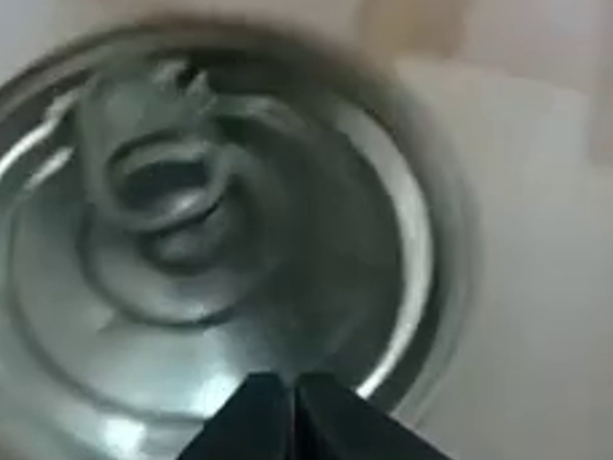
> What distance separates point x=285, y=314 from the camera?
0.126 metres.
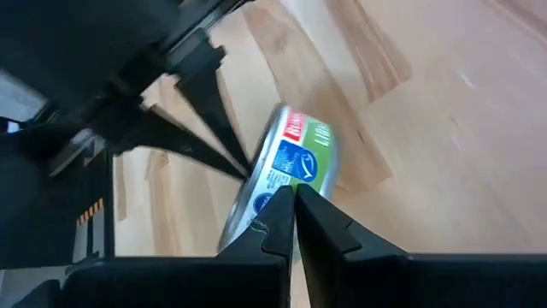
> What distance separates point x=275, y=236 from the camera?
0.066 metres.
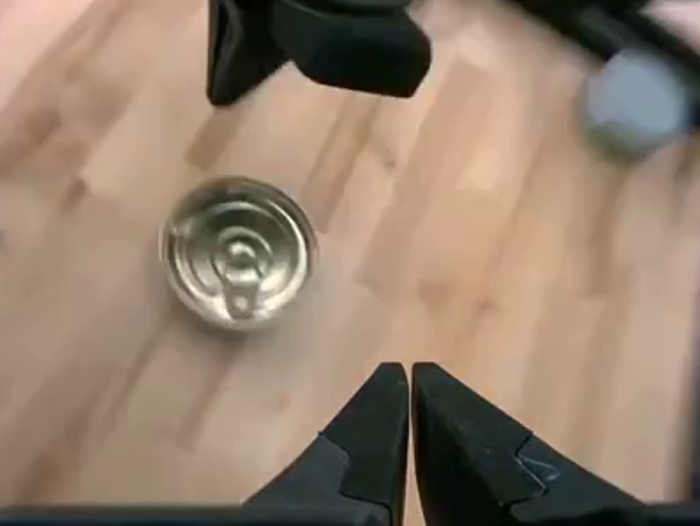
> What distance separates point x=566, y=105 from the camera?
0.486 metres.
